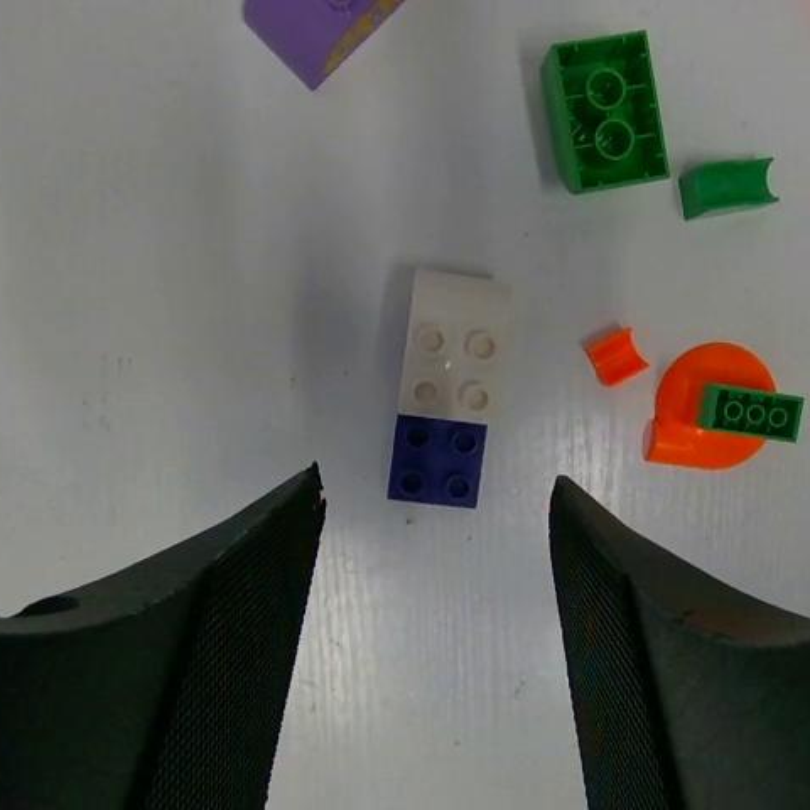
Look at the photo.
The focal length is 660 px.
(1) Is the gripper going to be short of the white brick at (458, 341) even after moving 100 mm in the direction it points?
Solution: nope
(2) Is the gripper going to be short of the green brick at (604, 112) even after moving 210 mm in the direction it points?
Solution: nope
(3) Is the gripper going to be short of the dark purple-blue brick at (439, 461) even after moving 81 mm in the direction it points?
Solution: nope
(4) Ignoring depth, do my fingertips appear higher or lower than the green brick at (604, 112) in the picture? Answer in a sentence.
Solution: The fingertips are lower in the picture.
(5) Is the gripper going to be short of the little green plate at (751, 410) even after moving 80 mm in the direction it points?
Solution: nope
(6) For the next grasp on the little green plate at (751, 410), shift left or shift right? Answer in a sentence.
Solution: To line up with the little green plate at (751, 410), the gripper must shift right.
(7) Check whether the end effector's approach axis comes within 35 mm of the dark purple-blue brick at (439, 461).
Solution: nope
